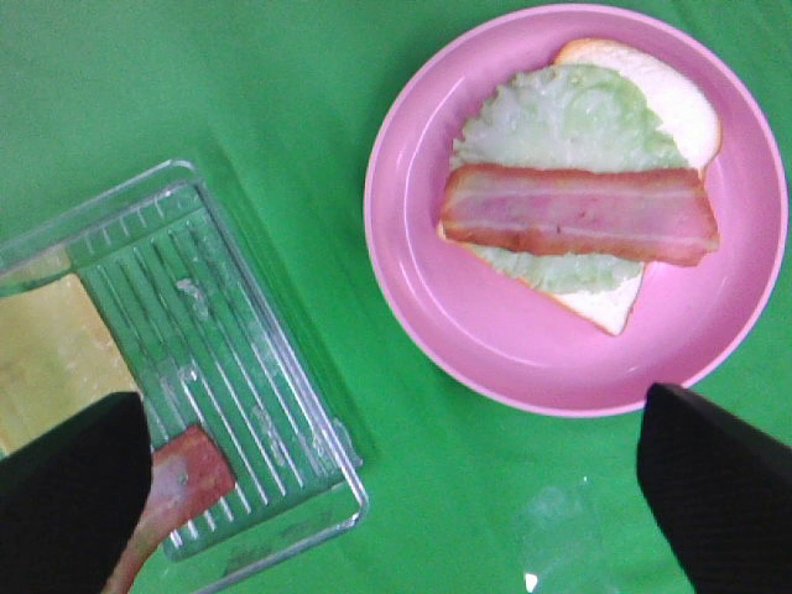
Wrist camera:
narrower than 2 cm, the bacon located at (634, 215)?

No.

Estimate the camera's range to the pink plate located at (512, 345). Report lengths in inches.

Depth: 13.0 in.

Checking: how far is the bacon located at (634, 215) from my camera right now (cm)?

That's 30.5 cm.

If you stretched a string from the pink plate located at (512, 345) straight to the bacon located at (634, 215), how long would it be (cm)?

Estimated: 9.1 cm.

